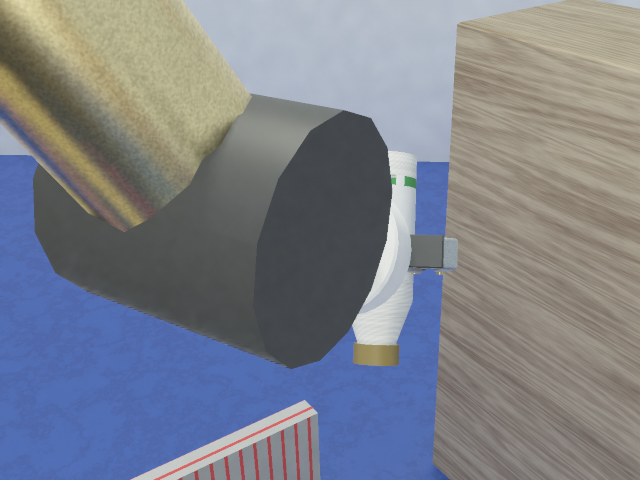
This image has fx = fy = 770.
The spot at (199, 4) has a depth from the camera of 332.1 cm.
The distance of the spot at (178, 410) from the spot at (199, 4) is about 191.6 cm.
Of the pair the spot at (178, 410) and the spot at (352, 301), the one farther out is the spot at (178, 410).
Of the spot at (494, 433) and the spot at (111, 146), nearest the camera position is the spot at (111, 146).
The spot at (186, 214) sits 19.7 cm from the camera.
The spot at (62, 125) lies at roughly 18.4 cm from the camera.
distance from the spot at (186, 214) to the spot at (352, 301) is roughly 6.6 cm
